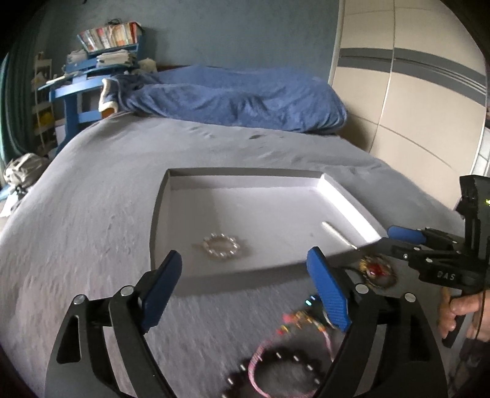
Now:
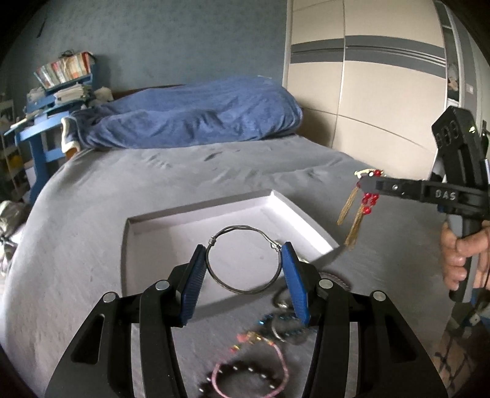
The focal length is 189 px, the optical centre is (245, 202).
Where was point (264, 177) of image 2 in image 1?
[310, 164]
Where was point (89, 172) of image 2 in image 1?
[126, 131]
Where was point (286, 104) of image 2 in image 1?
[333, 103]
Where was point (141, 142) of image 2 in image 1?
[182, 113]
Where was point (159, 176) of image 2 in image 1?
[202, 144]
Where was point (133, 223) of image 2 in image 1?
[173, 175]
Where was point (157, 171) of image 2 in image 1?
[200, 140]
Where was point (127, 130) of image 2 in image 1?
[170, 99]
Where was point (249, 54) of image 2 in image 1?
[298, 50]
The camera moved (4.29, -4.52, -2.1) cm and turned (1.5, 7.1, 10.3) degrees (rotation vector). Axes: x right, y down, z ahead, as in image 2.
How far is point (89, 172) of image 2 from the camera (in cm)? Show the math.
In image 1: (126, 131)
Lens distortion: too large to triangulate
Depth ≈ 51.0 cm
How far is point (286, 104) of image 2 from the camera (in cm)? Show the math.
In image 1: (333, 103)
Lens distortion: too large to triangulate
Depth ≈ 98.2 cm
